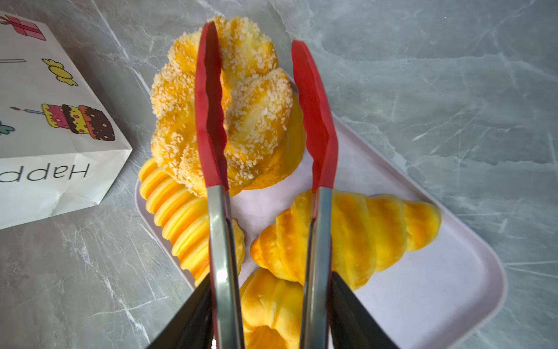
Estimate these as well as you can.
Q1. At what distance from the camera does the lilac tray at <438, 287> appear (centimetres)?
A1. Around 15.8 cm.

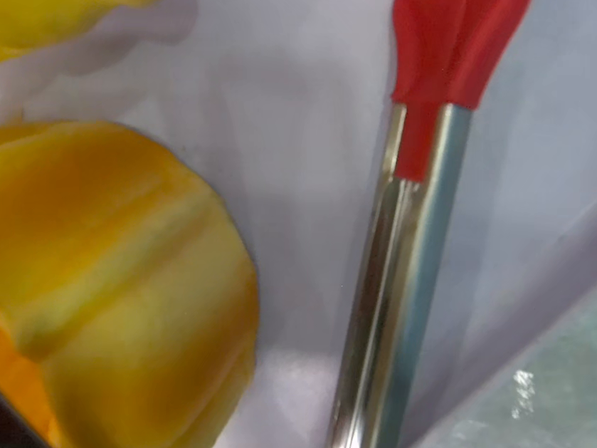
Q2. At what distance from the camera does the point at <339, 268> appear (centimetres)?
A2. Around 11.4 cm.

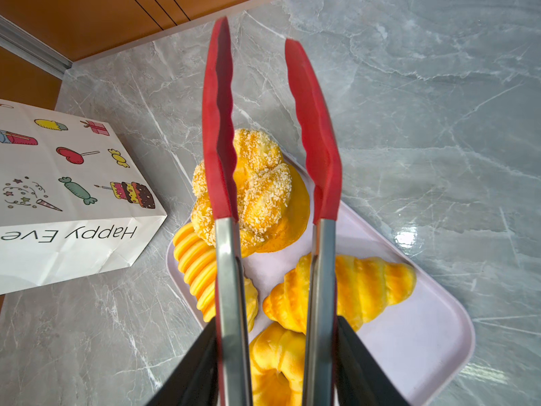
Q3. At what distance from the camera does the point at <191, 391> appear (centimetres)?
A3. Around 6.3 cm.

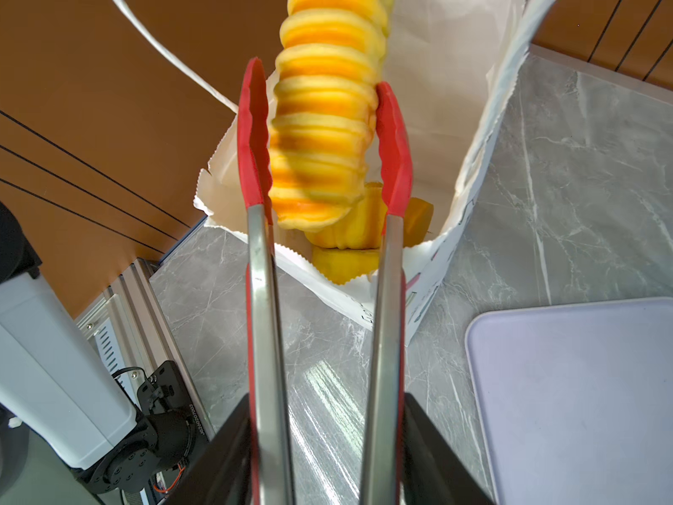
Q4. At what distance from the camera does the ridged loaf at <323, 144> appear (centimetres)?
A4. Around 12.2 cm.

